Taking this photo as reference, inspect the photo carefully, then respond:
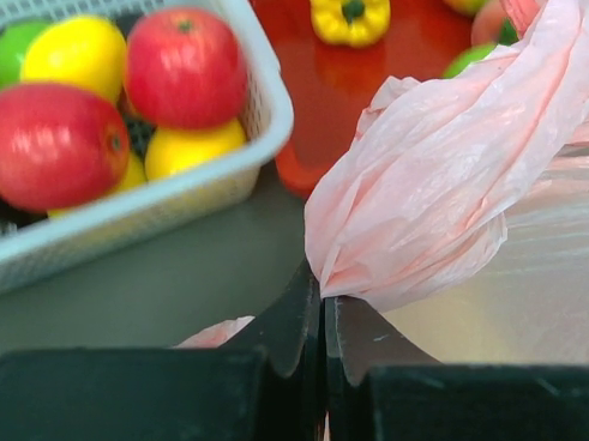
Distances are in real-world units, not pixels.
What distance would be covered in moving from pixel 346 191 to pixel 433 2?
0.422 meters

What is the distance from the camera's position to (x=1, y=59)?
0.356 meters

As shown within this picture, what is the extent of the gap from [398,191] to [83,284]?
1.038ft

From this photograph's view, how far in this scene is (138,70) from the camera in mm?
282

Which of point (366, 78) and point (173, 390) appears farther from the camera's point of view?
point (366, 78)

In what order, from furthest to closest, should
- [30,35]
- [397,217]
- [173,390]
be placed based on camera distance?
[30,35]
[397,217]
[173,390]

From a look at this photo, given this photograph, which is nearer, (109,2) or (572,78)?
(572,78)

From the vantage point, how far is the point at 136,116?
0.346 m

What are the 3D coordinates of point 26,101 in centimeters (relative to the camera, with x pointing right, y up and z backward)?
(-14.9, 6.7, -26.6)

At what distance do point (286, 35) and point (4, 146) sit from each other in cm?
28.1

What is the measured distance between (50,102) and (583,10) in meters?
0.262

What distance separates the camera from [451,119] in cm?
11.4

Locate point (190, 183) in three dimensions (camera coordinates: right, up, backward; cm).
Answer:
(-5.9, 2.1, -27.1)

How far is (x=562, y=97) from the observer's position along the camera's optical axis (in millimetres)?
114

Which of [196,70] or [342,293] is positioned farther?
[196,70]

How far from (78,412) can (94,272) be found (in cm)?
35.9

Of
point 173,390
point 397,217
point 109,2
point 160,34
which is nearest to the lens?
point 173,390

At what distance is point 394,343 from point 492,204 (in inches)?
1.94

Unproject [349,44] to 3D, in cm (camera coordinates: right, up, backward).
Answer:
(5.1, 16.2, -42.6)

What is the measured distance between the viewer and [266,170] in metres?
0.391

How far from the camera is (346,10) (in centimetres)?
39.7

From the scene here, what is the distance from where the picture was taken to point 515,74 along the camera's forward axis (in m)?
0.115

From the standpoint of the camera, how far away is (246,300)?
0.344 meters
